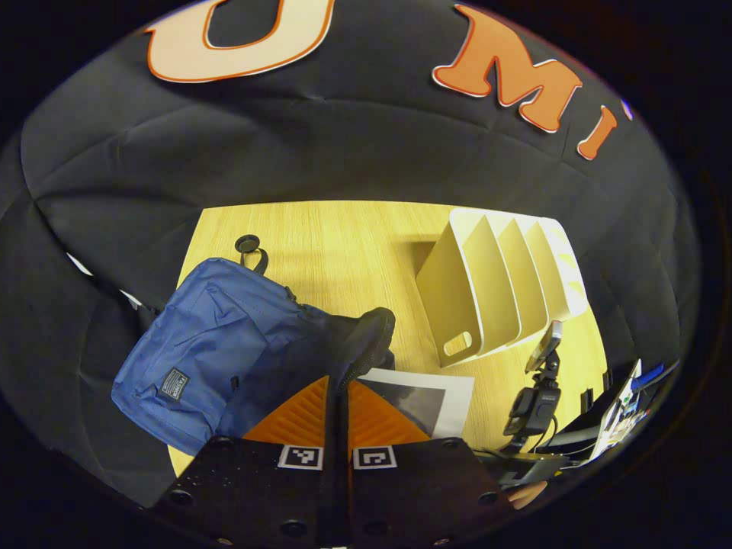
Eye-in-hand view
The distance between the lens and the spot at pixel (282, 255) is 0.495 m.
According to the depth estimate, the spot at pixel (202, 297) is 0.276 m from the camera.
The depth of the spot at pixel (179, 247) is 0.539 m.
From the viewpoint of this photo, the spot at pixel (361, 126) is 0.378 m away.
